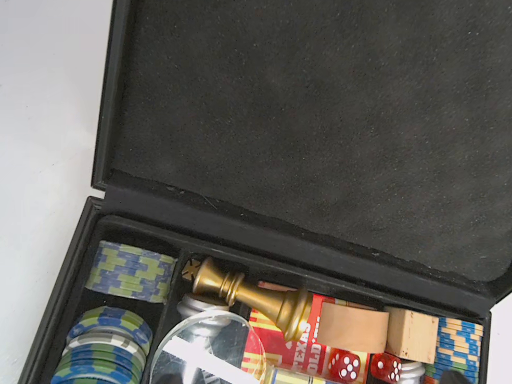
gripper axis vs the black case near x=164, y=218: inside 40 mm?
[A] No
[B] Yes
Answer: [A]
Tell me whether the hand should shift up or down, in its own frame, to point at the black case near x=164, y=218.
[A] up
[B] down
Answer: [B]
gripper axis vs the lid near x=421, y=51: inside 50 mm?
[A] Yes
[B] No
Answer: [B]
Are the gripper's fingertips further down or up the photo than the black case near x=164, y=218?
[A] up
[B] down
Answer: [B]
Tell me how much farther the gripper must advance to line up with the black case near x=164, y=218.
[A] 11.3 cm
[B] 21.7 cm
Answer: [A]
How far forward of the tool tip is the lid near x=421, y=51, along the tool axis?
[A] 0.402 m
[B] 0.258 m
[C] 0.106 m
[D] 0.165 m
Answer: [C]
